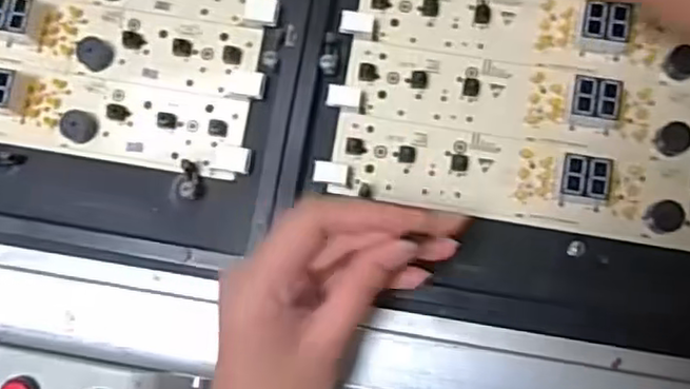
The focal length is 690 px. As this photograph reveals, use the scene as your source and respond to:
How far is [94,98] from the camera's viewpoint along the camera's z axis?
1.257 feet

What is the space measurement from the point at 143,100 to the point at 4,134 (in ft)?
0.25

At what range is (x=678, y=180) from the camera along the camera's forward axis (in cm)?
35.2

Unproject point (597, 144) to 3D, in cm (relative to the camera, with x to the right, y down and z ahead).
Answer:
(13.2, -2.5, 35.8)

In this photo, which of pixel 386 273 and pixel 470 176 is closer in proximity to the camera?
pixel 386 273

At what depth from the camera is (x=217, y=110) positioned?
375mm

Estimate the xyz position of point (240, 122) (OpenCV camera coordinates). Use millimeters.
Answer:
(-56, -38, 374)

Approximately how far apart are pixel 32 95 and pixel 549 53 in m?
0.28

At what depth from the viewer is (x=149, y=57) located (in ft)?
1.25

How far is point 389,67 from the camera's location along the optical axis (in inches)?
14.67

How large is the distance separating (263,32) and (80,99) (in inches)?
4.21

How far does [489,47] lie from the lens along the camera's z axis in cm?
37.0

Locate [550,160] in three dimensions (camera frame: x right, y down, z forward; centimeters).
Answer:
(10.7, -1.7, 35.9)

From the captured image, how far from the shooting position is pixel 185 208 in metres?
0.37

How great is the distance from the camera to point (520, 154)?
0.36 m

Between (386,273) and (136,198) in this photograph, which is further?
(136,198)

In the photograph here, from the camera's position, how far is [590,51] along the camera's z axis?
36.5 centimetres

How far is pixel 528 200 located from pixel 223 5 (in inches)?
7.69

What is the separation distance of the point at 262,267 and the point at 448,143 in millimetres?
136

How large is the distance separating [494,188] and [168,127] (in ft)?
0.58
